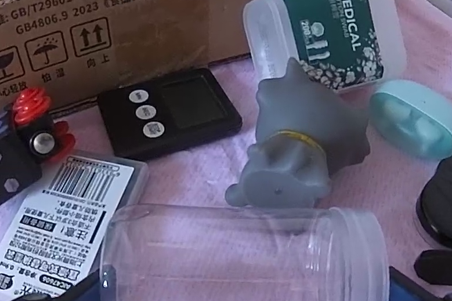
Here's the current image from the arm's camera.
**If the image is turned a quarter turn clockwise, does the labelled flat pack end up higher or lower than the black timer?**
higher

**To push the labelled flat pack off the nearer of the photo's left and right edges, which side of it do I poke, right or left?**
right

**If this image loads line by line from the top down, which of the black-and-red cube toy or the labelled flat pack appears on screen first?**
the black-and-red cube toy

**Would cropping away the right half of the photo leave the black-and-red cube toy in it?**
yes

